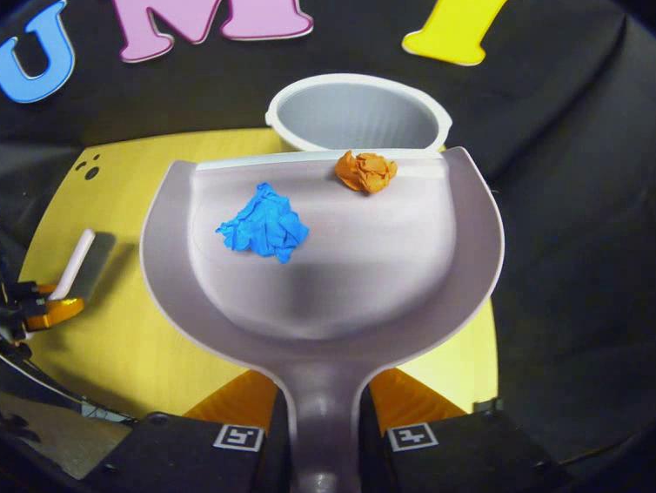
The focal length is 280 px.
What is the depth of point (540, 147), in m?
0.482
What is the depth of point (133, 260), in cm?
46.1
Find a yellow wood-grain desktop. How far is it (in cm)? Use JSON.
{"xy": [112, 334], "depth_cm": 37.7}
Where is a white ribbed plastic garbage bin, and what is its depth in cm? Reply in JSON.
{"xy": [358, 120], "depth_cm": 42.0}
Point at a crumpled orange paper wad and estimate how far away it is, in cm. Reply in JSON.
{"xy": [366, 171], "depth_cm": 16.8}
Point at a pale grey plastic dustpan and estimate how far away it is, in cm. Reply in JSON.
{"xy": [321, 264], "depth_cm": 16.7}
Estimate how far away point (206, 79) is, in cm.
43.4
